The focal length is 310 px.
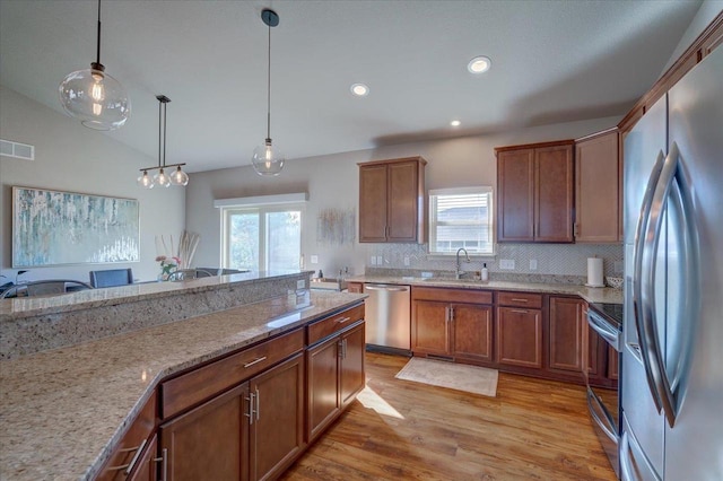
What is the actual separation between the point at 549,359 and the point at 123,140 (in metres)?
6.68

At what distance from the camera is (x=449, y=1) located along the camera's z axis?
225cm

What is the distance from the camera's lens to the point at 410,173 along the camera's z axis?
13.1ft

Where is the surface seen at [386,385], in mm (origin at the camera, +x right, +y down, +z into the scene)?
(246, 1403, 3043)

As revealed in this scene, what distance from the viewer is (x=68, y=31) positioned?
9.79 feet

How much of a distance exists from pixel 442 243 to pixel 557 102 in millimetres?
1990

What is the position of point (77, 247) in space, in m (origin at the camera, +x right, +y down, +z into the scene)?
(-4.11, 0.11, 4.56)

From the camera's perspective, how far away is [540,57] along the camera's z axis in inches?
105

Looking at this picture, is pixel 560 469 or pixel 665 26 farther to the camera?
pixel 665 26

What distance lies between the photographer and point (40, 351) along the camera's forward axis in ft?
4.22

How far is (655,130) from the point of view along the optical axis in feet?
3.83

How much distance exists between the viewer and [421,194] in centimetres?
405

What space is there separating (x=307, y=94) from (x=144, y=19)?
1.51m

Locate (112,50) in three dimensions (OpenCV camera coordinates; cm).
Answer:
(-244, -186, 308)

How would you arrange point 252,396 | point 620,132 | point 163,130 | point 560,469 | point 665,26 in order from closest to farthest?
point 252,396 < point 560,469 < point 665,26 < point 620,132 < point 163,130

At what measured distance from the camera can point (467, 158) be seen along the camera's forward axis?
4.07 m

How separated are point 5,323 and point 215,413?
0.86 m

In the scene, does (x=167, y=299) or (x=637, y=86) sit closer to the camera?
(x=167, y=299)

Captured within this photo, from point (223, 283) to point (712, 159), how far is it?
2.27 meters

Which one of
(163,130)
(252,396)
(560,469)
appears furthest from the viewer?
(163,130)

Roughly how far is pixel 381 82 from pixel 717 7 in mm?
2327

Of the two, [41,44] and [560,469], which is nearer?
[560,469]

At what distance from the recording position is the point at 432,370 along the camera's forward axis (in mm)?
3369
